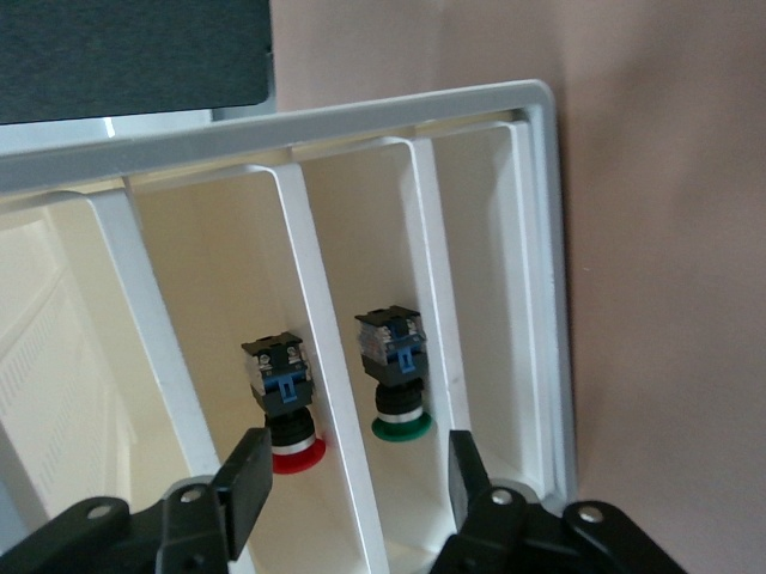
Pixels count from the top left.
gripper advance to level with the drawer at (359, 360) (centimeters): 14.4
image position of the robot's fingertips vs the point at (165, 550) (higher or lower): higher
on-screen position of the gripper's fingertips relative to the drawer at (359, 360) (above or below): below
